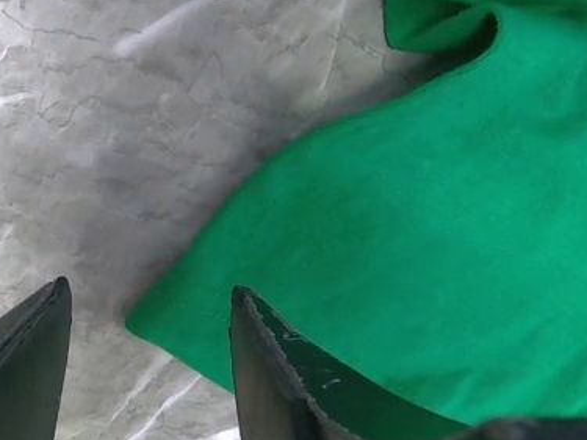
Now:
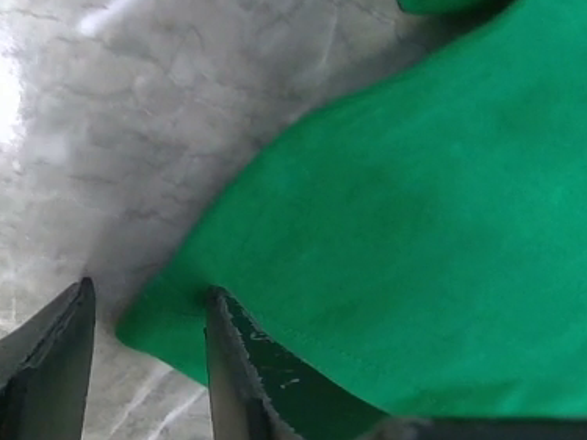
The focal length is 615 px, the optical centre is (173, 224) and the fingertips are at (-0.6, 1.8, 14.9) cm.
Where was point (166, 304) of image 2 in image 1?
[174, 299]
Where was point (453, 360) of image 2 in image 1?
[416, 350]
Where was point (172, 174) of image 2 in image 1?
[187, 180]
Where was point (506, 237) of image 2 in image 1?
[464, 242]
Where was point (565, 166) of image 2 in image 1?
[515, 182]
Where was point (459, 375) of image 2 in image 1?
[421, 363]
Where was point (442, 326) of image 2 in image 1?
[408, 320]
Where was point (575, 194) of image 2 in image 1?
[521, 206]
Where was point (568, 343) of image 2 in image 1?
[512, 335]
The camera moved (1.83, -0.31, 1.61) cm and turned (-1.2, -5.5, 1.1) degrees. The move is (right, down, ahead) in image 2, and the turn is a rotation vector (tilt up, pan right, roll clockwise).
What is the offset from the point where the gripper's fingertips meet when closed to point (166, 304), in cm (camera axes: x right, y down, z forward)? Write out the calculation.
Same point in image 1: (174, 299)
Lens distortion: small
Corrected for the turn = (174, 299) rotated by (1.2, 5.5, -1.1) degrees = (234, 286)
Parallax in x = 234 - 166 = 68 px
Pixels from centre = 234 - 173 = 61 px
Depth = (focal length · move right - pixels from centre · move ahead) / parallax = (615 · 1.83 - 61 · 1.61) / 68 = (1125.45 - 98.21) / 68 = 1027.24 / 68 = 15.1 cm
Right of the camera = (x - centre x) · depth / focal length = (166 - 173) · 15.1 / 615 = -0.2 cm
Down from the camera = (y - centre y) · depth / focal length = (304 - 224) · 15.1 / 615 = 2.0 cm
Offset = (right, down, depth) - fingertips = (-0.2, 2.0, 15.1) - (-0.6, 1.8, 14.9) = (0.4, 0.2, 0.2) cm
If I closed now, would that point be between the fingertips? yes
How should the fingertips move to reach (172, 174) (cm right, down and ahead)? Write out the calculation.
Same point in image 1: (187, 180)
Lens distortion: small
Corrected for the turn = (187, 180) rotated by (1.2, 5.5, -1.1) degrees = (245, 166)
Parallax in x = 245 - 172 = 73 px
Pixels from centre = 245 - 173 = 72 px
Depth = (focal length · move right - pixels from centre · move ahead) / parallax = (615 · 1.83 - 72 · 1.61) / 73 = (1125.45 - 115.92) / 73 = 1009.53 / 73 = 13.8 cm
Right of the camera = (x - centre x) · depth / focal length = (172 - 173) · 13.8 / 615 = 0.0 cm
Down from the camera = (y - centre y) · depth / focal length = (174 - 224) · 13.8 / 615 = -1.1 cm
Offset = (right, down, depth) - fingertips = (0.0, -1.1, 13.8) - (-0.6, 1.8, 14.9) = (0.6, -2.9, -1.1) cm
If I closed now, would that point be between the fingertips? no
